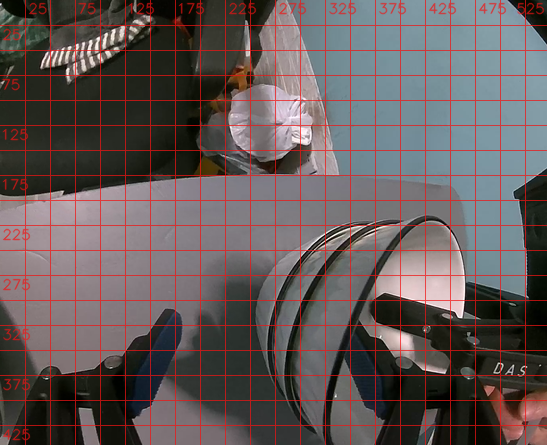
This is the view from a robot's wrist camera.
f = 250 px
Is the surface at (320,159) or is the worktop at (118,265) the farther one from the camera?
the surface at (320,159)
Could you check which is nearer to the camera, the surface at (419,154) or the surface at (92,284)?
the surface at (92,284)
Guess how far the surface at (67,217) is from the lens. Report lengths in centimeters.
11.5 centimetres
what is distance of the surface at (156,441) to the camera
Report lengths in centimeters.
11.5 centimetres
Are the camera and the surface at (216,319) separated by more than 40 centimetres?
no
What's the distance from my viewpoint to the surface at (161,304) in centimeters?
13.3 centimetres
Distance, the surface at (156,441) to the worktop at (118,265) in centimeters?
14.3 centimetres
